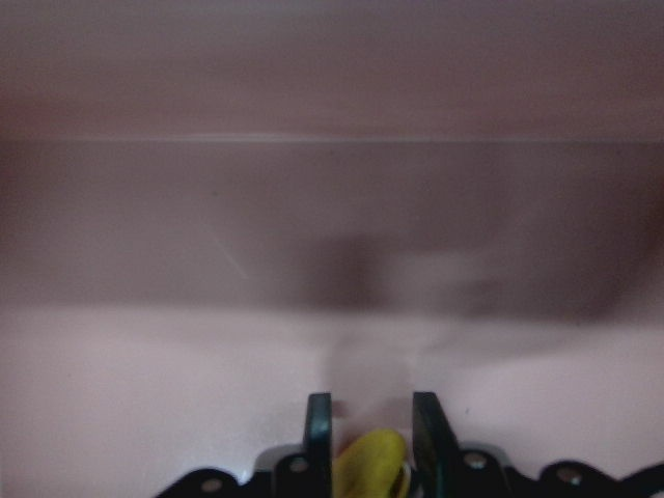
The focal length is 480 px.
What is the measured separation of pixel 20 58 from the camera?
0.279ft

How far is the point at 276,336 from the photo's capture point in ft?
0.538

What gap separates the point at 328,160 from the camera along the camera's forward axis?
15.5 centimetres

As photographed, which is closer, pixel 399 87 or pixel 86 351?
pixel 399 87

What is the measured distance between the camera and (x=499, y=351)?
15.6cm

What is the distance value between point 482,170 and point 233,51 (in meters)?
0.096

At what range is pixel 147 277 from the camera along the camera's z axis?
16.7 cm

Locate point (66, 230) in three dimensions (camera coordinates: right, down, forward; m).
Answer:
(-0.093, -0.007, 0.168)

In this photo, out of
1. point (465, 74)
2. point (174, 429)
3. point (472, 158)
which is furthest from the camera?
point (174, 429)

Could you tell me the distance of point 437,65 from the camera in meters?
0.083

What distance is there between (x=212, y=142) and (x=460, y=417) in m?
0.123

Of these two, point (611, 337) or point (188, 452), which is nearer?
point (611, 337)

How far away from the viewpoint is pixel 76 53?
0.268 ft

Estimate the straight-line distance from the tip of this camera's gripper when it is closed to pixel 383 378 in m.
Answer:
0.016

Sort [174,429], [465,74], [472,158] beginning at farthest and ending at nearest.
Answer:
[174,429] → [472,158] → [465,74]

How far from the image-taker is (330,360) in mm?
163

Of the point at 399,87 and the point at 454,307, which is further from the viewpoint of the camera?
the point at 454,307

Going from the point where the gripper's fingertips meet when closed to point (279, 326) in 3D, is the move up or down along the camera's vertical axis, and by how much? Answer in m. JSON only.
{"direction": "up", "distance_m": 0.032}

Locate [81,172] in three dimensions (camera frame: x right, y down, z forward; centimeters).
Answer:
(-8.6, -2.7, 16.5)

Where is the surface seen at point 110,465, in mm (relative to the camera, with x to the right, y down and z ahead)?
(-82, 79, 177)

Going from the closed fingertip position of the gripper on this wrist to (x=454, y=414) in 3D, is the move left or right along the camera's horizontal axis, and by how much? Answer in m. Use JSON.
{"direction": "right", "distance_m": 0.028}

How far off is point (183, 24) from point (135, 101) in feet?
0.167

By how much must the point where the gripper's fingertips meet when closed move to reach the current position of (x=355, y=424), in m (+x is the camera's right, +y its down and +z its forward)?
(-0.005, 0.002, 0.004)

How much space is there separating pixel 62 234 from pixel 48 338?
1.52 inches

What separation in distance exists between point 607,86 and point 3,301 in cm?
19.7

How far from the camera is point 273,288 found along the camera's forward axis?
0.162 meters
